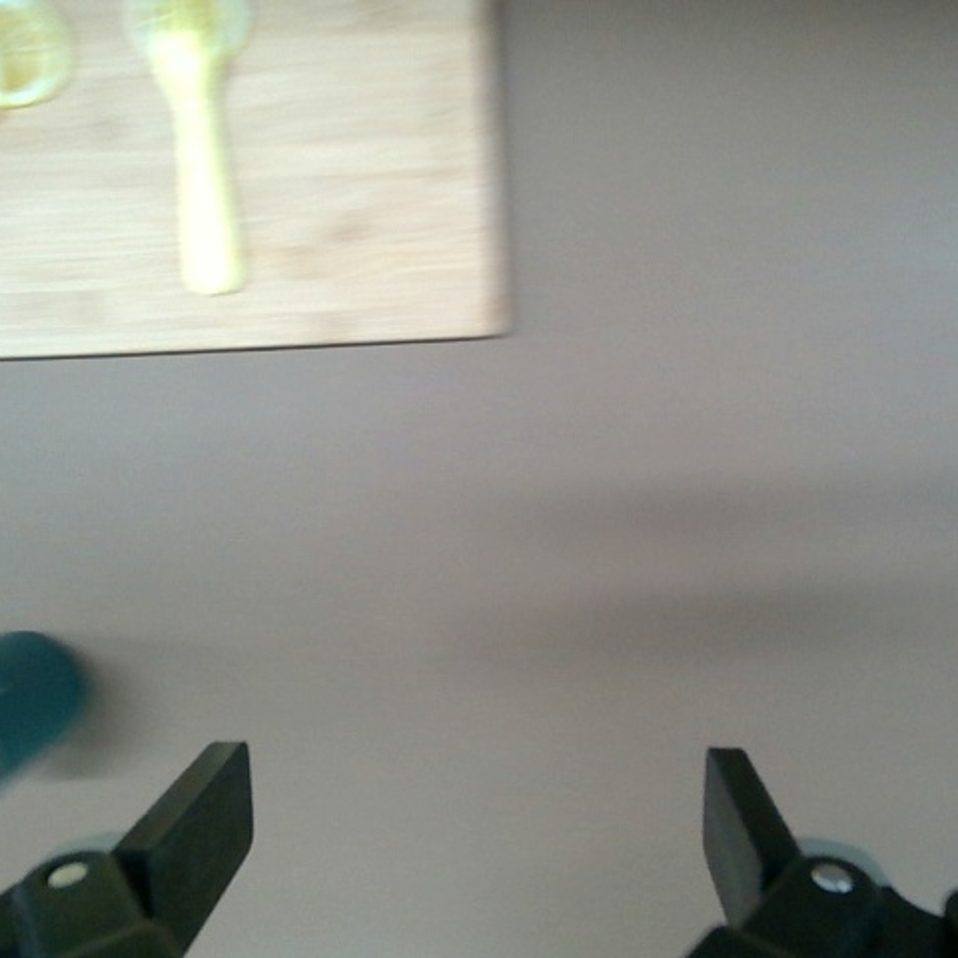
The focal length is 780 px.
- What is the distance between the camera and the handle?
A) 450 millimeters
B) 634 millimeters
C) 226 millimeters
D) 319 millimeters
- A
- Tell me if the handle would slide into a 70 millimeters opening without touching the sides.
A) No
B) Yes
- B
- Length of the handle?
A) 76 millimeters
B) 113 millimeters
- B
